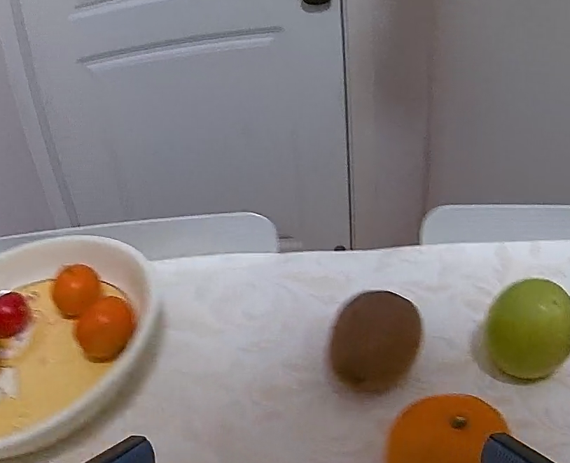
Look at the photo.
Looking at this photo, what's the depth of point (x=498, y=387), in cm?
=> 26 cm
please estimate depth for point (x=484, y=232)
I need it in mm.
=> 364 mm
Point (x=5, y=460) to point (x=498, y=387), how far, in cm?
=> 28 cm
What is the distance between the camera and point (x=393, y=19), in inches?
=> 43 in
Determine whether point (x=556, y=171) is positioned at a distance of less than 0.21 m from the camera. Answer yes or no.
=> no
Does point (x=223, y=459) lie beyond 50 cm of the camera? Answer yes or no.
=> no
